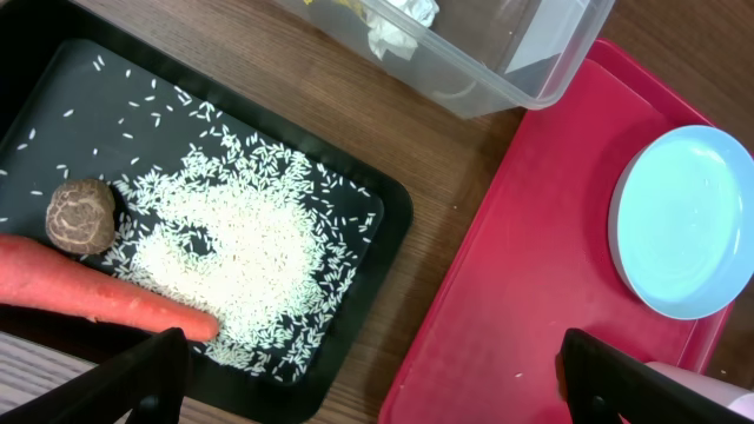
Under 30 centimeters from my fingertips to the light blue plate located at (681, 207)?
Nope
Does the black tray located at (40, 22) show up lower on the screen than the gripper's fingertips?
Nope.
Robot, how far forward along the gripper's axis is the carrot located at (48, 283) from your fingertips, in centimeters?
Around 11.2 centimeters to go.
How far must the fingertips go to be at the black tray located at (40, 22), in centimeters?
Something like 28.7 centimeters.
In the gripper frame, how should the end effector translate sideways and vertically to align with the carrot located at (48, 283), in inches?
The sideways and vertical offset from the gripper's axis to the carrot located at (48, 283) is 7.7 inches to the left and 2.5 inches down.
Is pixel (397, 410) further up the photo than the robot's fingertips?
Nope.
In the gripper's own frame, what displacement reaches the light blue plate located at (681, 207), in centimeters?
It's 30.5 centimeters to the right, 8.9 centimeters down and 27.2 centimeters forward.
